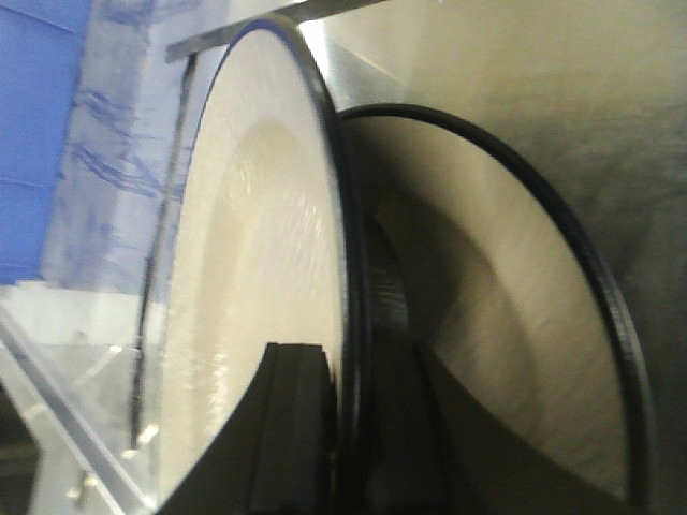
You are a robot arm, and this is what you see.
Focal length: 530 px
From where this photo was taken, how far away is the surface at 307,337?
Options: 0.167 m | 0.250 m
0.167 m
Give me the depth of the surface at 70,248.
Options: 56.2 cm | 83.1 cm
56.2 cm
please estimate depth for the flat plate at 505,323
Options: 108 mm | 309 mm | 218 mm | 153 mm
153 mm
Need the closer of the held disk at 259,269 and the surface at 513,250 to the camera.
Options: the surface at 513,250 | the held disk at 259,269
the surface at 513,250
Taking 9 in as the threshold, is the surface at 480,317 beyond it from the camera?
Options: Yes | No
No
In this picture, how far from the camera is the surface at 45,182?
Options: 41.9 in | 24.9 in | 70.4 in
24.9 in
